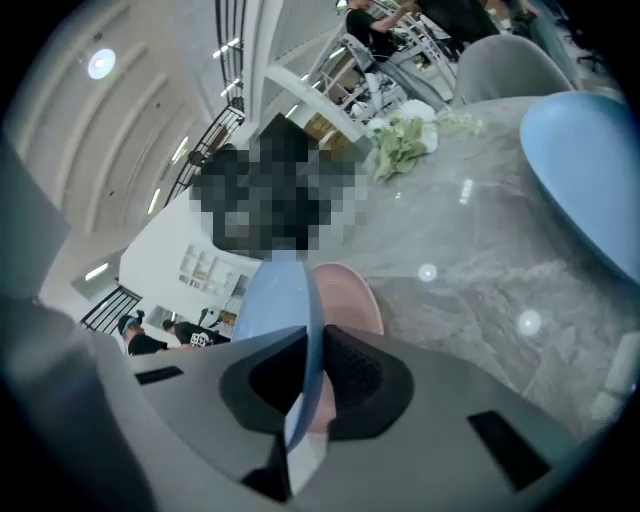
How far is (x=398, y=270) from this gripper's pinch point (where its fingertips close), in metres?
0.12

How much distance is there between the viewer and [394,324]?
0.14 m

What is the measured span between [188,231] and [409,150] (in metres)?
3.77

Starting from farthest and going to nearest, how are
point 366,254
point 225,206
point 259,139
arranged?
point 259,139 > point 225,206 > point 366,254

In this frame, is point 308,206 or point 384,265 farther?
point 308,206

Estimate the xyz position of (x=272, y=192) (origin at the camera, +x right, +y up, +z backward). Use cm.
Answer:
(-19.4, 24.2, -57.1)

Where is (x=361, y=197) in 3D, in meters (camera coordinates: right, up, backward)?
(0.084, 0.111, -0.289)

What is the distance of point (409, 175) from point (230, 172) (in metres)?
0.56

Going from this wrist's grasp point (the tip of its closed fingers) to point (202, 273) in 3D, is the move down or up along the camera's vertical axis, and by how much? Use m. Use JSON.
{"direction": "down", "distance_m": 0.433}

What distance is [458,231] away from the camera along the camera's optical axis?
4.82 inches

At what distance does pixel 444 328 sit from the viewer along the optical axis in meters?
0.10

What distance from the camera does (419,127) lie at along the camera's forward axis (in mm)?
164

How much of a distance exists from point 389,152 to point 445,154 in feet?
0.30

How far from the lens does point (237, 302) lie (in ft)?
9.99

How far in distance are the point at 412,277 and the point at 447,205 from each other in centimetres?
9.6

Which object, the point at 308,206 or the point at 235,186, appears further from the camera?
the point at 308,206

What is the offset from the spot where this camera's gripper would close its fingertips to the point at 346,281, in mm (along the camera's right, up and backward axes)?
(43, 13, -93)

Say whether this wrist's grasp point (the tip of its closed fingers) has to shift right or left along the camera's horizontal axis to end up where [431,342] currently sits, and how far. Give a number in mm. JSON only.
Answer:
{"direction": "right", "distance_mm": 107}

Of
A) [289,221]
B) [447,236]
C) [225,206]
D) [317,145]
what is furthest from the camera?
[317,145]

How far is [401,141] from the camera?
0.20 m

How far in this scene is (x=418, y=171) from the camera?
0.20m

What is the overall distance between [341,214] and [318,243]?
0.09 meters

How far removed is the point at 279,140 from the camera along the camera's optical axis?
42.42 inches

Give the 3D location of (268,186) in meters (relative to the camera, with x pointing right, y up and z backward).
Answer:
(-0.208, 0.264, -0.558)

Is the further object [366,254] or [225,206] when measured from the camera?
[225,206]

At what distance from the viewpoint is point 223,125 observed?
3322mm

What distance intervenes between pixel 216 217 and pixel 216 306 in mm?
3687
